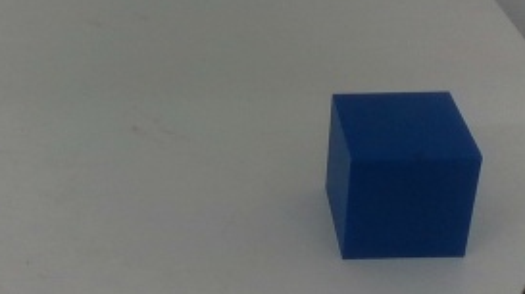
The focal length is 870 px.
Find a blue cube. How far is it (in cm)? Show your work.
Pixel: (402, 173)
Edge pixels: (404, 93), (404, 256)
Size in pixels = 256 - 93 = 163 px
True size ≈ 6.9 cm
Depth = focal length * true size / size in pixels = 870 * 6.9 / 163 = 36.8 cm
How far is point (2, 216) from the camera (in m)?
0.391
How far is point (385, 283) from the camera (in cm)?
35.0
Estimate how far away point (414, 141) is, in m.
0.346
